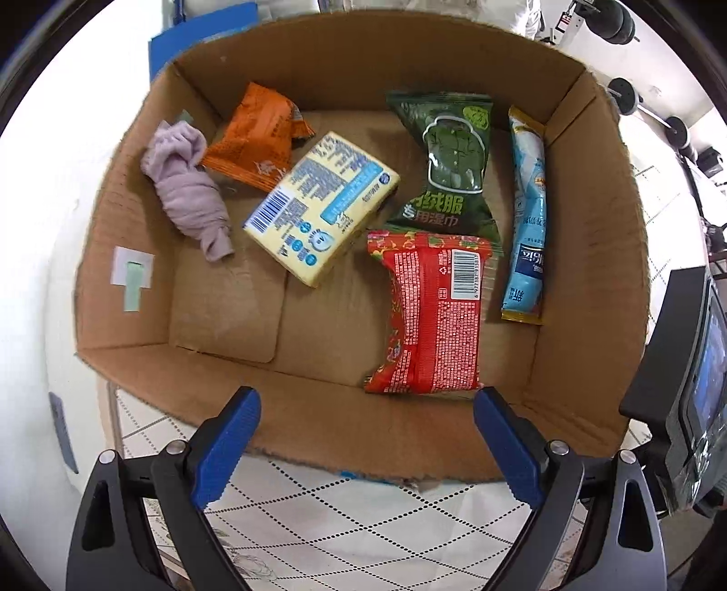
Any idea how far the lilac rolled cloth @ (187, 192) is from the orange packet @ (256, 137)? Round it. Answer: 7cm
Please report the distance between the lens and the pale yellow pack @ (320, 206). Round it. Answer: 16cm
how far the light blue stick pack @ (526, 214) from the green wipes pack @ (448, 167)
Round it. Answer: 7cm
